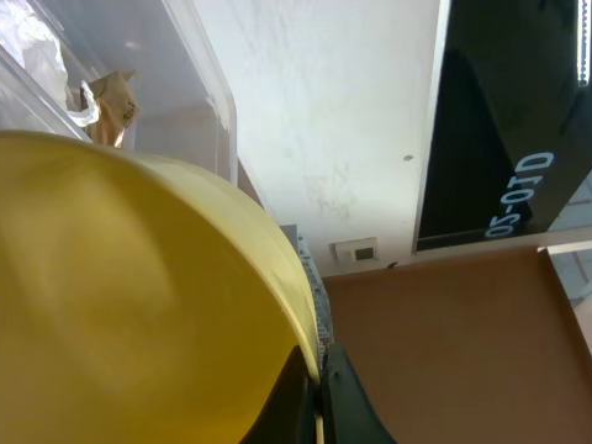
Compute the depth of point (587, 209) in camera coordinates.
A) 70.6 centimetres
B) 120.7 centimetres
=> B
Say the depth of point (297, 112).
A) 69.6 centimetres
B) 15.6 centimetres
C) 7.4 centimetres
D) 33.0 centimetres
=> A
Out of point (474, 315) and point (331, 215), which is closer in?
A) point (474, 315)
B) point (331, 215)
=> B
Camera-to-point (567, 415) range?
A) 98.7 centimetres
B) 53.7 centimetres
=> A
Between point (411, 378) and point (549, 20), which is at greater depth?
A) point (411, 378)
B) point (549, 20)
=> A
Estimate how far point (549, 20) lies from point (567, 415) in the physical scene.
A) 161.0 centimetres
B) 95.7 centimetres
=> B
